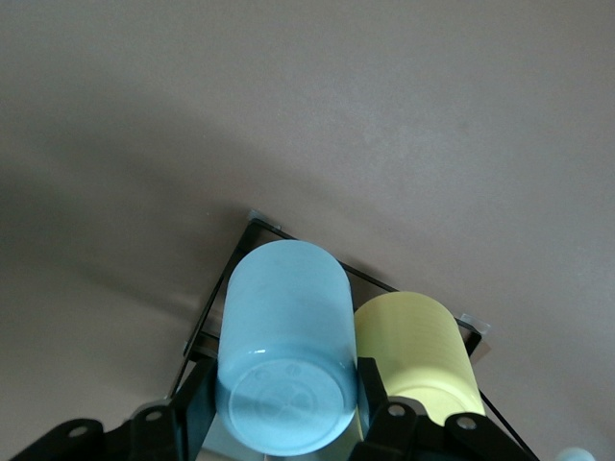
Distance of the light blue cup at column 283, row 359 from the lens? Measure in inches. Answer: 5.3 inches
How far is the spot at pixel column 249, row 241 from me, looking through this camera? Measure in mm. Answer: 299 millimetres
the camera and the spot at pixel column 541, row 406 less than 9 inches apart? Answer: No
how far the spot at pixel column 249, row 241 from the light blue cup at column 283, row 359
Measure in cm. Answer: 17.4 centimetres
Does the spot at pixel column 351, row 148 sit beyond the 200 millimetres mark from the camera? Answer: Yes
